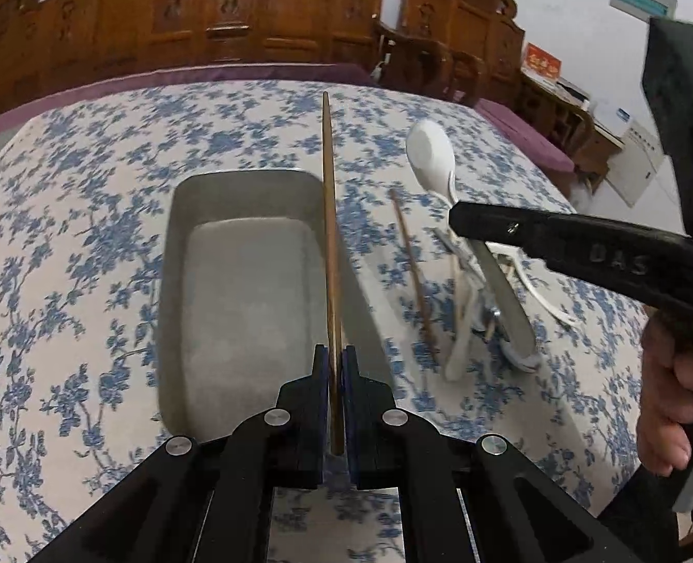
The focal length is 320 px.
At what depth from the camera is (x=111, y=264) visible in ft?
0.722

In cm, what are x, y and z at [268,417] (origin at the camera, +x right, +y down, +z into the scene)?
(-2.0, 3.6, 7.6)

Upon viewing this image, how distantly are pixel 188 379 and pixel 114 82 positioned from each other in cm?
117.8

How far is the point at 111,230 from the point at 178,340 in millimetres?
152

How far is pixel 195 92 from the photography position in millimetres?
459

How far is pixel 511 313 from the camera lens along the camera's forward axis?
0.147 meters

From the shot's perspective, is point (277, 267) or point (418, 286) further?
point (418, 286)

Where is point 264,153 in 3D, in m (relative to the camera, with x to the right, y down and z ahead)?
(-0.099, -0.157, 0.359)

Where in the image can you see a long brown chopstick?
[329,235]

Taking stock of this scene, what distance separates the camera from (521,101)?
1.243 meters

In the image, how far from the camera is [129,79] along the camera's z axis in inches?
29.54

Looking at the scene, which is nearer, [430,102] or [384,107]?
[384,107]

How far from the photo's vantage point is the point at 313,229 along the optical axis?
0.287 meters

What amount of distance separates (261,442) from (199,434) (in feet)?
0.436

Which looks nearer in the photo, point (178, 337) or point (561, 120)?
point (178, 337)

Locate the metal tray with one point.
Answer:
(171,287)

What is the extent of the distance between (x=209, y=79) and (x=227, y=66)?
153 millimetres

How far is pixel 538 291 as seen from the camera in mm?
313

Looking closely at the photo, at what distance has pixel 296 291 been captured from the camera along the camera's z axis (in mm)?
245
